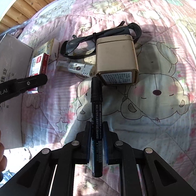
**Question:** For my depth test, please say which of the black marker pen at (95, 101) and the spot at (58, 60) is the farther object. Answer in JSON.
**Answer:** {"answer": "spot at (58, 60)"}

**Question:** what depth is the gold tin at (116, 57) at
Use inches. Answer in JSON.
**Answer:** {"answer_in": 3.8}

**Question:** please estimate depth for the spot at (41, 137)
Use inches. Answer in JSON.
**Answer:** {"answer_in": 6.6}

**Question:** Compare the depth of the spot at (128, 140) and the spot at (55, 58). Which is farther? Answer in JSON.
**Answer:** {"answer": "spot at (55, 58)"}

